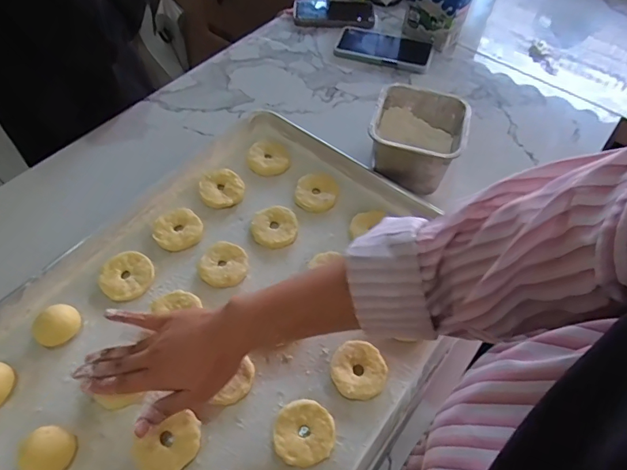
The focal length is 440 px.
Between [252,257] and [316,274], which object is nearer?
[316,274]

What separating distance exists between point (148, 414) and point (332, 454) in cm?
17.2

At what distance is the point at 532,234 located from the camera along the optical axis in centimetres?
25.2

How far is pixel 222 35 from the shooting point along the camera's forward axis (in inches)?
48.66

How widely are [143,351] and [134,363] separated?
13 millimetres

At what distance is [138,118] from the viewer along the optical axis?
2.175 feet

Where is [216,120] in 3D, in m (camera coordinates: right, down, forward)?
(-0.148, -0.175, 0.675)

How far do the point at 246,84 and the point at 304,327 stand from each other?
476 millimetres

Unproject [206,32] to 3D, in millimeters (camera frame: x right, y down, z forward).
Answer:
(-307, -579, 1262)

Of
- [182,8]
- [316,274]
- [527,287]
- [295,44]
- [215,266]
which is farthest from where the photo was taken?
[182,8]

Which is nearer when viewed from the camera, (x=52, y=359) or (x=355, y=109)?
(x=52, y=359)

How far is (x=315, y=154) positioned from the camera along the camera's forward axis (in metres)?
0.619

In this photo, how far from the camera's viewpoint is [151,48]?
4.643 feet

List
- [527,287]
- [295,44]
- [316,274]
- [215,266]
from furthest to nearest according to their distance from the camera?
1. [295,44]
2. [215,266]
3. [316,274]
4. [527,287]

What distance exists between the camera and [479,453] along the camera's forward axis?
0.708ft

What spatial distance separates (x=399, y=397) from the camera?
44.7cm

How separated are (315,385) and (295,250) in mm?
171

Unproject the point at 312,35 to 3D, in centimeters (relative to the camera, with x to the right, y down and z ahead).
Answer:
(-0.3, -36.6, 81.2)

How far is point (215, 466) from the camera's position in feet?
1.348

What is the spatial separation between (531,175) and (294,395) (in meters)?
0.301

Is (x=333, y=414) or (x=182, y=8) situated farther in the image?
(x=182, y=8)

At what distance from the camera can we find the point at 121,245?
52.8 cm

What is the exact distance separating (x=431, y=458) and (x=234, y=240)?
369 mm
